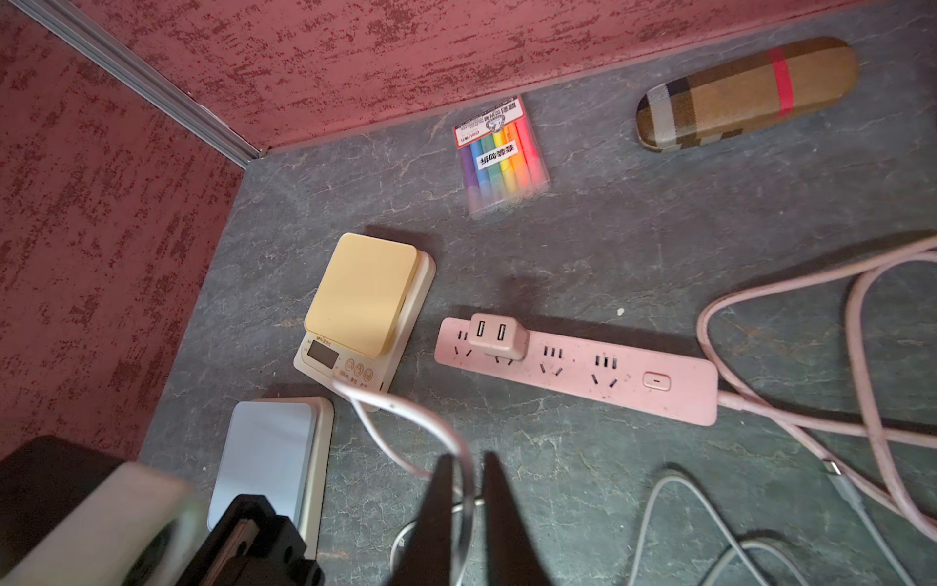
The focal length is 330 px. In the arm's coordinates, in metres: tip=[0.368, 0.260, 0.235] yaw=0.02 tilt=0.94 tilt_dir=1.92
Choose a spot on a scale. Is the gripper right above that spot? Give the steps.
Scale: at (361, 298)
Where the gripper would land: (568, 453)
Gap right in the image ≈ -0.208 m
Gap up in the image ≈ 0.147 m
Image right, in the arm's axes = (cos(yaw), sin(yaw)) = (cos(0.02), sin(0.02)) = (1.000, 0.020)
Image up, in the arm's axes = (-sin(yaw), cos(yaw)) = (-0.020, 1.000)
Move = gap right × image right + gap up × image up = -0.208 × (1.000, 0.020) + 0.147 × (-0.020, 1.000) = (-0.211, 0.143) m
Target = tip + move = (0.368, 0.260) + (-0.211, 0.143) = (0.157, 0.403) m
Length of the move = √((-0.211)² + 0.143²) = 0.255 m
Lined up (within 0.02 m)? 0.255 ≥ 0.02, so no
